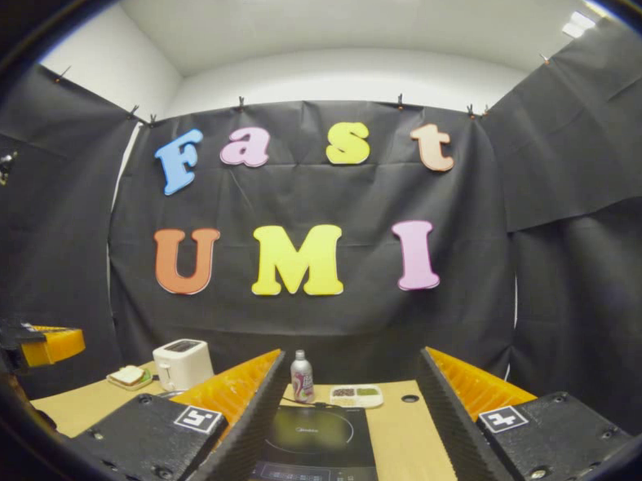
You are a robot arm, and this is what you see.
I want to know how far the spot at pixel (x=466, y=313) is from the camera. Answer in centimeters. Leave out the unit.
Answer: 89.5
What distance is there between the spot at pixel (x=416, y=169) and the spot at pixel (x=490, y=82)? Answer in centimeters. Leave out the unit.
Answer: 213.5
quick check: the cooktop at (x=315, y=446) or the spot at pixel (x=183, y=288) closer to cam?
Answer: cooktop at (x=315, y=446)
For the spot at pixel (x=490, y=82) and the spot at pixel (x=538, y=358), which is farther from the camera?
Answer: spot at pixel (x=490, y=82)
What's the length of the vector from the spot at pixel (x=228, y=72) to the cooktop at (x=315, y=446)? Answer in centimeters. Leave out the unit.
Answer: 346.8
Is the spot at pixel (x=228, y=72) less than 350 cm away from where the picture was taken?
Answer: yep
